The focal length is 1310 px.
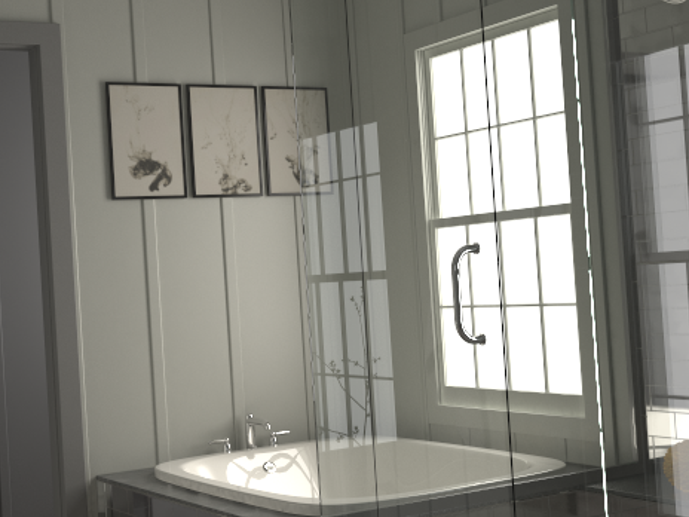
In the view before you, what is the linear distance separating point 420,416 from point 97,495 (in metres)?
2.26

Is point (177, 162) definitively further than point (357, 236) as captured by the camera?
Yes

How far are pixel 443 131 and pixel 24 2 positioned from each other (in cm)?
253

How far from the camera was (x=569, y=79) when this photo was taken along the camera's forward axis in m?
2.66

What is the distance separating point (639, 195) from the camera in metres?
2.70

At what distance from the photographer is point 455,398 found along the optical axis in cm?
307

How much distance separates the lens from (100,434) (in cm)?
510

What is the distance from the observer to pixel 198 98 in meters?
5.35

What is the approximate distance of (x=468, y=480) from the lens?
3038 millimetres

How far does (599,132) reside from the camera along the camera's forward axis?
8.71ft

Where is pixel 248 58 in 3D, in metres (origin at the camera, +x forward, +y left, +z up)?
(5.48, 0.40, 0.83)

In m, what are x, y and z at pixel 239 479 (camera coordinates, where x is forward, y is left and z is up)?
(5.12, 0.40, -0.85)

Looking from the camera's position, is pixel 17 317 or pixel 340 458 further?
pixel 17 317

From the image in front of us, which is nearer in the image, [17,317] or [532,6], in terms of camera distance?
[532,6]

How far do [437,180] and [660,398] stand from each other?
2.46ft

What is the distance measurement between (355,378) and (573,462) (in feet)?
2.90

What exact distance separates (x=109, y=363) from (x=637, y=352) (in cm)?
288

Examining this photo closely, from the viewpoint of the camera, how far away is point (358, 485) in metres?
3.47

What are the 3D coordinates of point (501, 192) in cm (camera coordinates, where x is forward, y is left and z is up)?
(287, -35, 15)

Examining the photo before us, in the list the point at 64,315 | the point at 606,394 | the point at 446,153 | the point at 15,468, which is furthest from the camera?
the point at 15,468

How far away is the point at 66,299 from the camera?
503 cm

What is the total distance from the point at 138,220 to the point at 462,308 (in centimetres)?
246

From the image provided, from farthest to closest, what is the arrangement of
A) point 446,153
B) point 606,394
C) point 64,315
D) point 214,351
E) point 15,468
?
point 15,468 → point 214,351 → point 64,315 → point 446,153 → point 606,394
